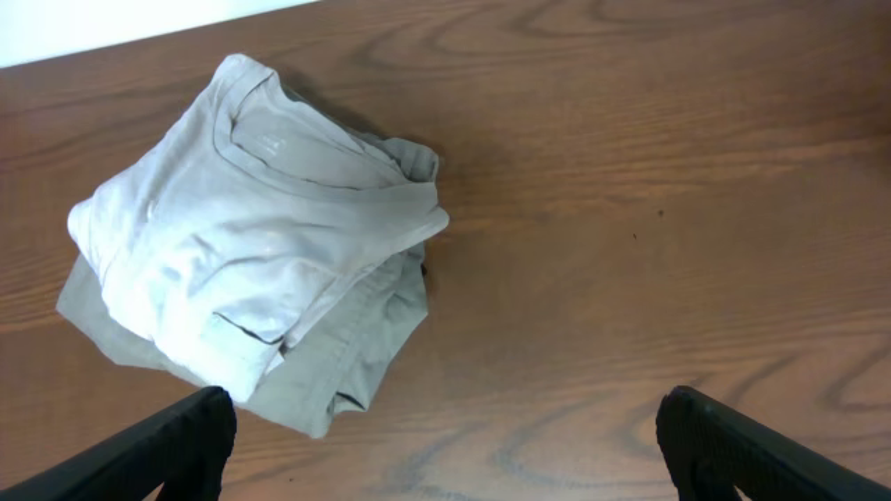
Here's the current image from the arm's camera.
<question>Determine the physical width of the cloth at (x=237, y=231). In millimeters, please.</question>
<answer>203 mm</answer>
